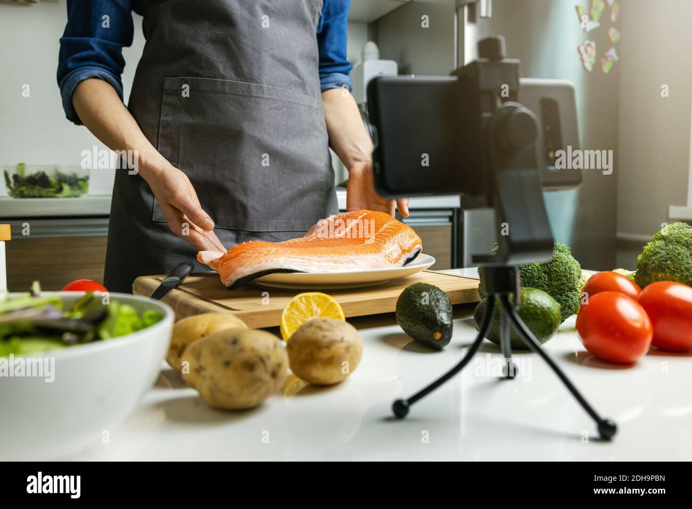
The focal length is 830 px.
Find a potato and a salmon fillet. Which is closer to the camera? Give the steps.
Potato: pixel (237, 368), depth: about 61.2 cm
Salmon fillet: pixel (322, 250), depth: about 105.5 cm
Compare the depths: 61.2 < 105.5
Closer to the camera: potato
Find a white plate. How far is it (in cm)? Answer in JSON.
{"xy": [344, 276], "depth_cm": 98.9}
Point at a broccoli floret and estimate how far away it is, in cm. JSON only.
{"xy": [551, 278], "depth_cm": 89.4}
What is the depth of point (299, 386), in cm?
69.7
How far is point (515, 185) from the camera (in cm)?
64.6
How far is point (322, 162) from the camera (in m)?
1.409
